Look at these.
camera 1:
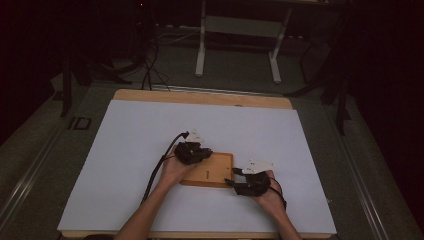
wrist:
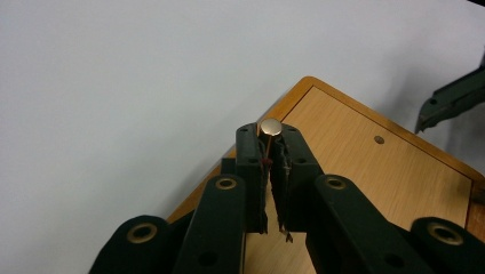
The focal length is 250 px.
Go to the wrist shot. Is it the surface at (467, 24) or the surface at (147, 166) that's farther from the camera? the surface at (467, 24)
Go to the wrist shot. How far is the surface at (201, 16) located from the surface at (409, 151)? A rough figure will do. about 19 centimetres
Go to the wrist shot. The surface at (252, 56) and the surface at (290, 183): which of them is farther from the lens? the surface at (252, 56)
